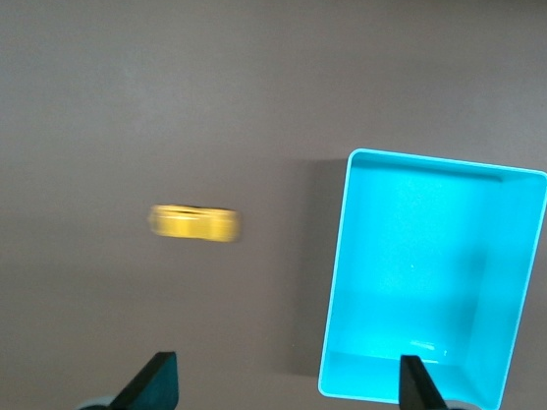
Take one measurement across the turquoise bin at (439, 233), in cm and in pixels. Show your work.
Physical size ≈ 25.4 cm
Edge pixels: (334, 270), (525, 295)
Size in the image = √((525 - 334)² + (295 - 270)²) = 193 px
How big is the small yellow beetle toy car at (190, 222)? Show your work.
Physical size ≈ 13.7 cm
Edge pixels: (148, 218), (239, 227)
Size in the image = √((239 - 148)² + (227 - 218)²) = 91 px
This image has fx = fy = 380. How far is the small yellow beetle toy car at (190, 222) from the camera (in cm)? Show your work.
Depth = focal length · physical size / size in the image = 380 · 13.7 / 91 = 57.2 cm
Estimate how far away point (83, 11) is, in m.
0.523
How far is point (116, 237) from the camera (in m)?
0.570
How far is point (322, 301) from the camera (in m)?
0.580
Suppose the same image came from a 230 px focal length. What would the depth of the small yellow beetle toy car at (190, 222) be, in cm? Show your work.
Depth = focal length · physical size / size in the image = 230 · 13.7 / 91 = 34.6 cm
